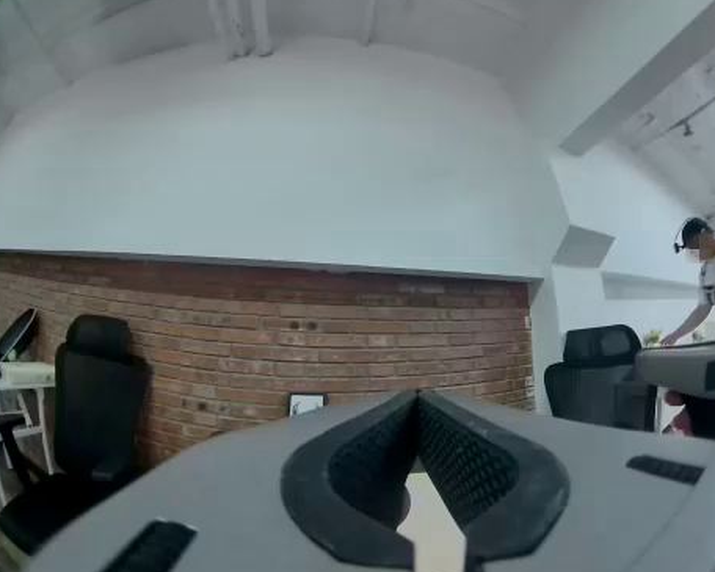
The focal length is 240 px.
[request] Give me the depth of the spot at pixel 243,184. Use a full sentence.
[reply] In this image, the depth of the spot at pixel 243,184 is roughly 92.2 centimeters.
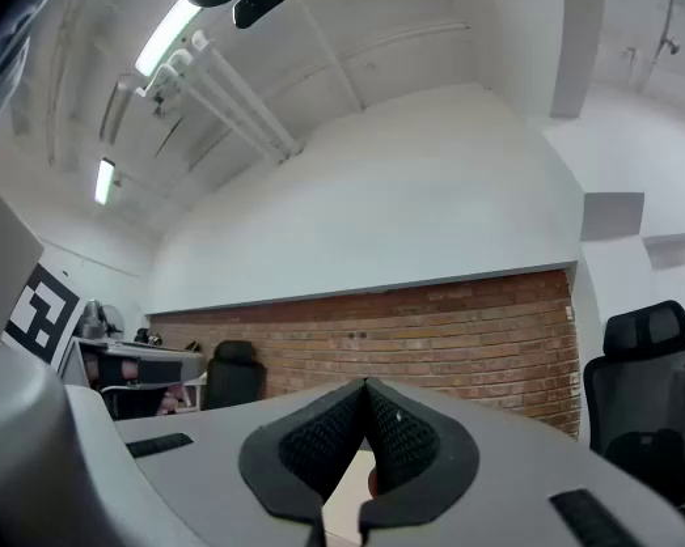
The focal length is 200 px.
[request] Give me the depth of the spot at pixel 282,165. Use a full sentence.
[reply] In this image, the depth of the spot at pixel 282,165 is roughly 171.7 centimeters.
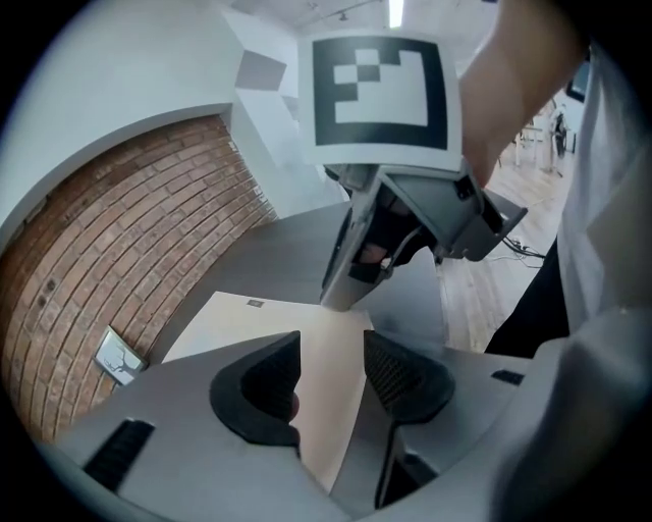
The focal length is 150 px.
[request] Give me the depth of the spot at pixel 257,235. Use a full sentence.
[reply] In this image, the depth of the spot at pixel 257,235 is roughly 63.1 centimeters.
